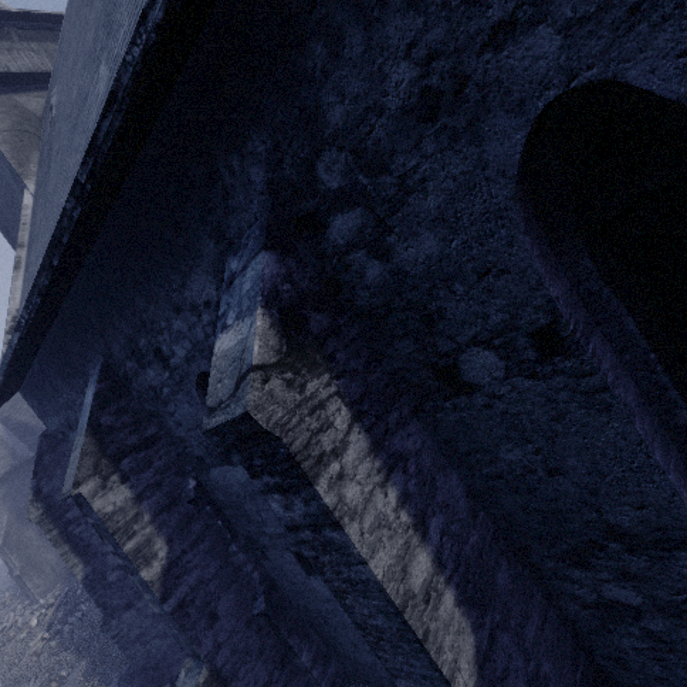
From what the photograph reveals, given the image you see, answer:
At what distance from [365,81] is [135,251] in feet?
10.5

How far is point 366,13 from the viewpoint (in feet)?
7.51

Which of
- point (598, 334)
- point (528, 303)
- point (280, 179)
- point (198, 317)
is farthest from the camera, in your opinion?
point (198, 317)

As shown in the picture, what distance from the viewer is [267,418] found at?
109 inches

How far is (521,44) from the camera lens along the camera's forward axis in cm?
199

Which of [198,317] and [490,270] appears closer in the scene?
[490,270]

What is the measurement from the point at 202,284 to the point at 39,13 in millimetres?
12485

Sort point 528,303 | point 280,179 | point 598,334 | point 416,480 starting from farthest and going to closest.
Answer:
point 416,480
point 280,179
point 598,334
point 528,303

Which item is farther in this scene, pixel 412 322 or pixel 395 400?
pixel 395 400

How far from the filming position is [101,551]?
32.4 feet

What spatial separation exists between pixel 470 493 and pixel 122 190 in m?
4.11

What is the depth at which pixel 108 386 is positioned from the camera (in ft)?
20.8

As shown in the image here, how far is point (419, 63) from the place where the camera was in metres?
2.27

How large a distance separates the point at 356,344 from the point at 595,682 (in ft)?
11.2

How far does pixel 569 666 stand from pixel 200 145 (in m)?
4.99

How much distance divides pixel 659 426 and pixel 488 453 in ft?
3.57

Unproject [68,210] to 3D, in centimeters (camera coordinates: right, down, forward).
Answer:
(-238, -117, 393)

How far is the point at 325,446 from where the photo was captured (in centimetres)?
299

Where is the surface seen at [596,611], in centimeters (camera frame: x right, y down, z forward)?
(193, 201, 355)

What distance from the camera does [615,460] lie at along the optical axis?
2.81 metres

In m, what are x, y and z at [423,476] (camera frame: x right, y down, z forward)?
(0.60, 0.97, 3.44)

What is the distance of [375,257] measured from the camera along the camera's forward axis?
3.04 meters

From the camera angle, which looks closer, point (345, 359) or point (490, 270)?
point (490, 270)
